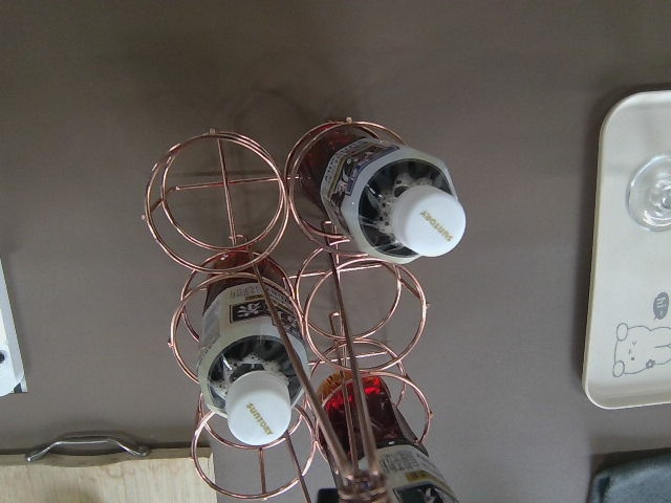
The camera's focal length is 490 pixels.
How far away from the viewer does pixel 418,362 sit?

47.8 cm

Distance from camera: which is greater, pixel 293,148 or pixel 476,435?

Pixel 476,435

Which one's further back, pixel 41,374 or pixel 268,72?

Pixel 41,374

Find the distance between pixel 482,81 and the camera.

40.9 cm

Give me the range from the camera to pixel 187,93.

39.7 cm

